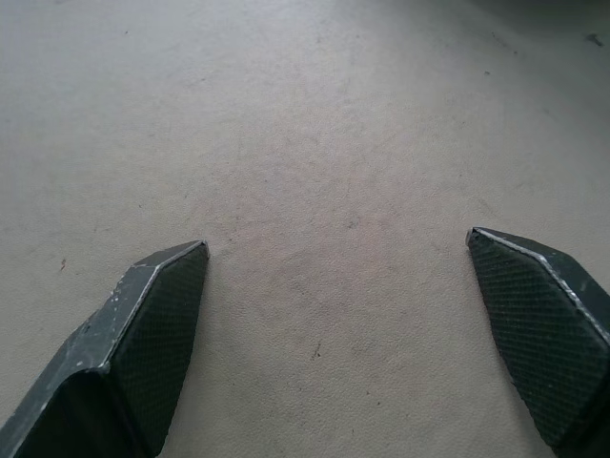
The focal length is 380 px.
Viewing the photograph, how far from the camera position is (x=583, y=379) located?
61 mm

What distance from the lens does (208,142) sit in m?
0.123

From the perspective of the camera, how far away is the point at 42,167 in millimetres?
119

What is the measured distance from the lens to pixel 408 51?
0.146 m

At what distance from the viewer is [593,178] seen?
0.119 metres

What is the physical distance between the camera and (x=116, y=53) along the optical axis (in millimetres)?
144

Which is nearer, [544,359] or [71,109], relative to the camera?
[544,359]

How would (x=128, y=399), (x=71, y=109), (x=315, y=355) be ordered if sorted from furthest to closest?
1. (x=71, y=109)
2. (x=315, y=355)
3. (x=128, y=399)

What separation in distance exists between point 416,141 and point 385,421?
85mm

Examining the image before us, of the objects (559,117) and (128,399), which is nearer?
(128,399)

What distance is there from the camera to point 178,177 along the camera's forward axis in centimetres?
11.7

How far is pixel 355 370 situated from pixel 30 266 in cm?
9.1

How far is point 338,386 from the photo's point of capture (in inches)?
3.48

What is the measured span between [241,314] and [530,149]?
109 millimetres

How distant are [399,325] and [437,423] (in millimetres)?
23

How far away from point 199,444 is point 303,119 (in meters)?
0.100

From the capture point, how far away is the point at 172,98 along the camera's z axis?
0.133 meters

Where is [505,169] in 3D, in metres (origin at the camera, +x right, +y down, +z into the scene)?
(0.065, -0.020, 0.121)

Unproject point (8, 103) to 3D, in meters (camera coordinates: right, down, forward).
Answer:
(-0.106, -0.045, 0.132)

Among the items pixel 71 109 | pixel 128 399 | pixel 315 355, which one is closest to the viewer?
pixel 128 399

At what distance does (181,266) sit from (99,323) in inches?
0.97

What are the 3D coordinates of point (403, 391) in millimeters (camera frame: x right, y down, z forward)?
(23, 38, 88)

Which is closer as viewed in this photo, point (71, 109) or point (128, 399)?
point (128, 399)
